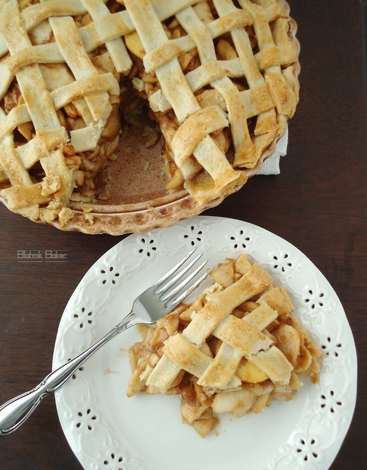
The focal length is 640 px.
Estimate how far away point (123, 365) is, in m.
0.45
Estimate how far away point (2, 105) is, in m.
0.44
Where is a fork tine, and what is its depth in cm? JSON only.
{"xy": [182, 283], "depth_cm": 45.4}
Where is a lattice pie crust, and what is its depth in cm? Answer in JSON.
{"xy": [226, 349], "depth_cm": 41.9}
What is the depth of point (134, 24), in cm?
43.4
